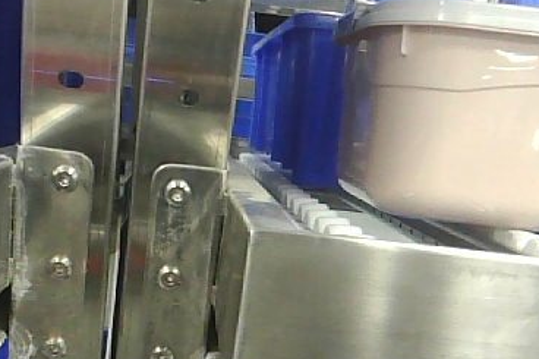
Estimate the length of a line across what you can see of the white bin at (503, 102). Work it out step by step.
Actual size ≈ 14.0 cm
Endpoints: (492, 224), (513, 7)
Apparent size = √((513 − 492)² + (224 − 7)²) = 218 px
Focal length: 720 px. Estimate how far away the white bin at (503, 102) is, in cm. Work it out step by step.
Depth = focal length × actual size / apparent size = 720 × 14.0 / 218 = 46.2 cm
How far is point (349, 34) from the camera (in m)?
0.51
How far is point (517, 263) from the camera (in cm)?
25.6
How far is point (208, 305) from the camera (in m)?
0.39
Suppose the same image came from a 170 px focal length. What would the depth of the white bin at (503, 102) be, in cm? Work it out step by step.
Depth = focal length × actual size / apparent size = 170 × 14.0 / 218 = 10.9 cm
